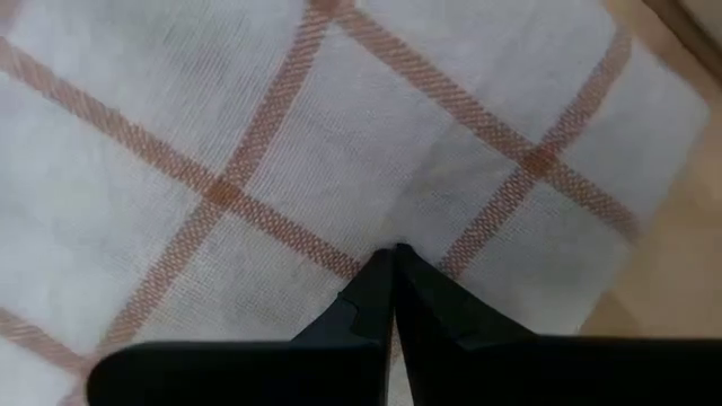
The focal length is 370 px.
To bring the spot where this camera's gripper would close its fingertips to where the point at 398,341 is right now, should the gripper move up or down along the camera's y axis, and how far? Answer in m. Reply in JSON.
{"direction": "down", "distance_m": 0.022}

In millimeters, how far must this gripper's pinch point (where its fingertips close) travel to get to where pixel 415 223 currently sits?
15

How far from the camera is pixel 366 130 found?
0.336 ft

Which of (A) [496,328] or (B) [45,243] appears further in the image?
(B) [45,243]

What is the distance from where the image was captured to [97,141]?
0.333 feet

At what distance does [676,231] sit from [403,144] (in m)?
0.086

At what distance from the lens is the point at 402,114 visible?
4.02 inches

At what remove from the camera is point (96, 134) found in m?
0.101

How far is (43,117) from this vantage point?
3.96 inches

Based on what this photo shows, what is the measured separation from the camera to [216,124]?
102mm

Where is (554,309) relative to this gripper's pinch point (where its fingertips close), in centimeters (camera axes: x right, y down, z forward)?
(4.8, 1.3, 0.0)

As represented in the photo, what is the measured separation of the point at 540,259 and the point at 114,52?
0.440 ft

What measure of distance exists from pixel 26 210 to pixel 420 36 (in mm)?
122

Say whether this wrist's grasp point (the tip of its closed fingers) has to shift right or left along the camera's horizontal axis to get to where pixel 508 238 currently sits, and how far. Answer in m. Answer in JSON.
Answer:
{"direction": "right", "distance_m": 0.033}

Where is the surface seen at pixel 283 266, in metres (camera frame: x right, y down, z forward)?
(-0.022, 0.018, 0.106)

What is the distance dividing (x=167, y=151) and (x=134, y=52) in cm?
2.8

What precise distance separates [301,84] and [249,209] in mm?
38

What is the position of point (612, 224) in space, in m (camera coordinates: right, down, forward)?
(0.074, 0.006, 0.107)

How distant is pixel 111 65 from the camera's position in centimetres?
9.9

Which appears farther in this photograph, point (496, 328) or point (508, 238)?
point (508, 238)

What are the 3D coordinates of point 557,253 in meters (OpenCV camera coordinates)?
(0.058, 0.014, 0.107)

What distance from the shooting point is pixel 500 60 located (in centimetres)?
10.1

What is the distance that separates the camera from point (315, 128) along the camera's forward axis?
4.02 inches

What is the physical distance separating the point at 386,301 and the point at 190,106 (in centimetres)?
7.6
